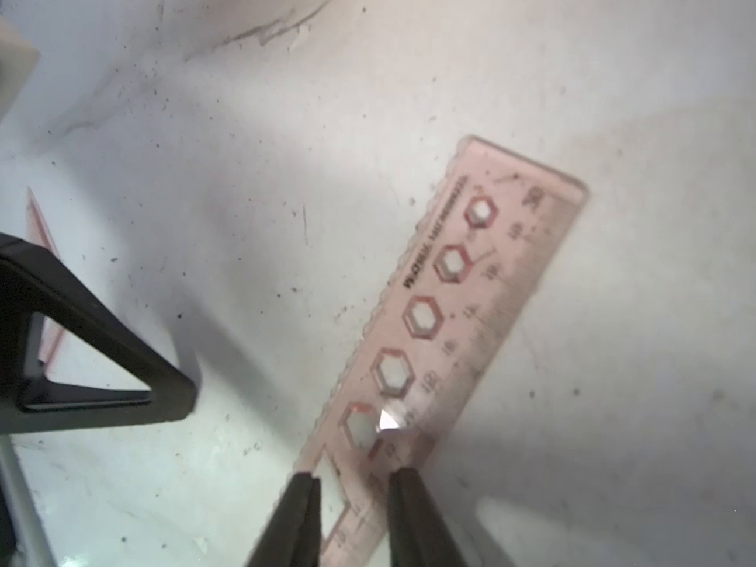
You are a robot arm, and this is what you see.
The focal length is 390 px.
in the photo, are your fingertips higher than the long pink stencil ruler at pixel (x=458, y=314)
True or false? False
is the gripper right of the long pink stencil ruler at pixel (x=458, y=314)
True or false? False
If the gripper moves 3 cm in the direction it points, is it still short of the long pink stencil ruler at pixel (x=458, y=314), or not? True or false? False
